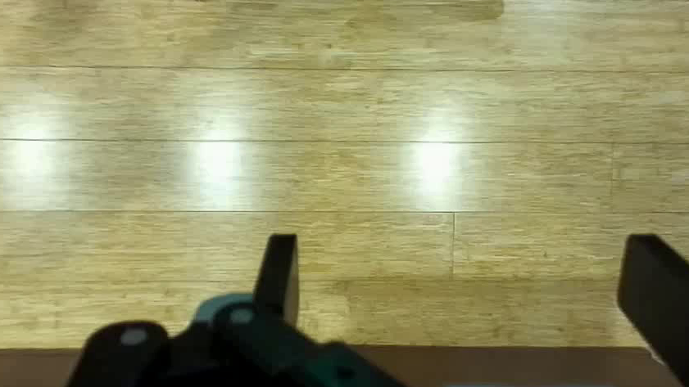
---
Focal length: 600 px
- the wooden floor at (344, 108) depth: 35.1 centimeters
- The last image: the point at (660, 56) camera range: 34.8 centimeters
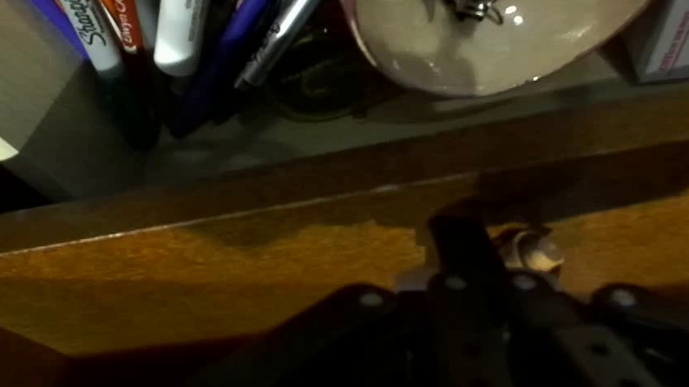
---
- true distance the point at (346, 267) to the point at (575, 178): 7.6 centimeters
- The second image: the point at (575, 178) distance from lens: 15.2 centimeters
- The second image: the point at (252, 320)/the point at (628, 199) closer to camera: The point at (628, 199)
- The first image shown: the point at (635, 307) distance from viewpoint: 15.3 centimeters
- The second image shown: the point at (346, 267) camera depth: 19.3 centimeters
